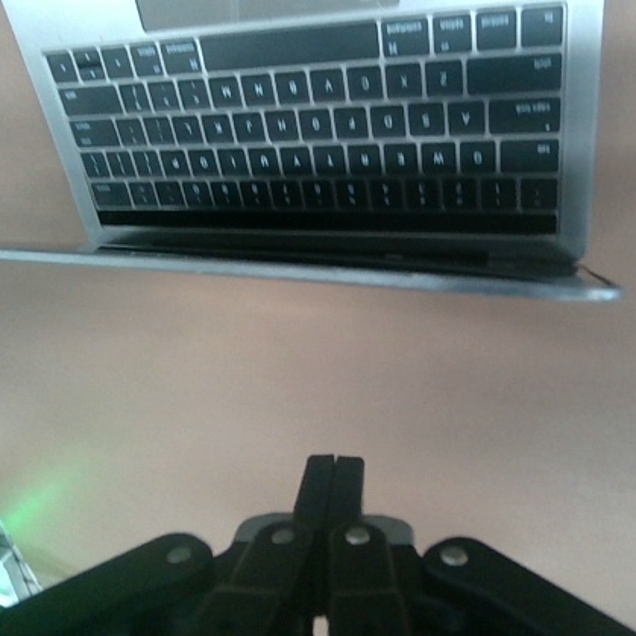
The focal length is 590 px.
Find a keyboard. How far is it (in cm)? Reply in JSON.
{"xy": [412, 123], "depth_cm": 28.1}
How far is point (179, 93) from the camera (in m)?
0.310
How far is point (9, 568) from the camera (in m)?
0.646
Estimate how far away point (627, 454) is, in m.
0.343
